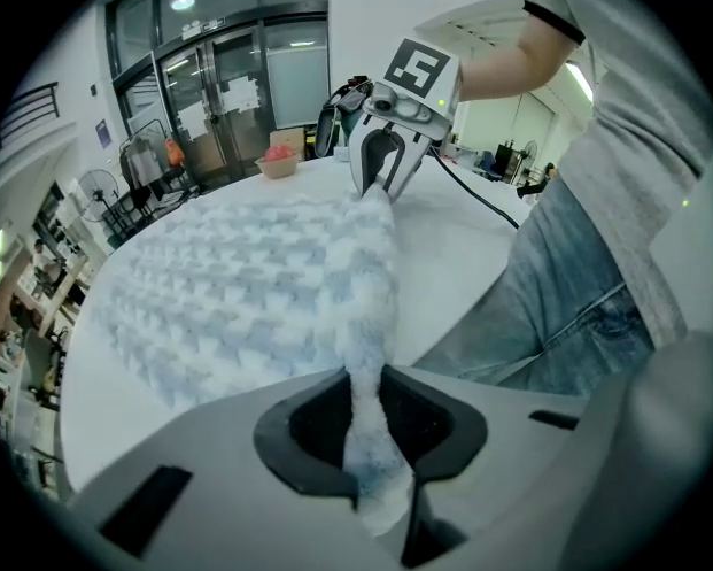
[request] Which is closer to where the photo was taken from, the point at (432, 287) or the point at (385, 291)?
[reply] Looks like the point at (385, 291).
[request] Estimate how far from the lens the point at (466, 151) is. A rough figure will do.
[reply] Close to 2.41 metres.
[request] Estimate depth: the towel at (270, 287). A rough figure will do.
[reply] Maybe 0.17 metres.
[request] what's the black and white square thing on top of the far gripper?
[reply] a fiducial marker tag
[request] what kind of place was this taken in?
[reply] It's an indoor workspace with glass double doors in the background.
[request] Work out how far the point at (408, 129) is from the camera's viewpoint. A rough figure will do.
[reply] I'd say 0.16 metres.
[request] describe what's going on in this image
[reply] Two grippers, one of them held by a person in jeans and a grey shirt, pinch the edge of a fluffy blue and white cloth on a white table.
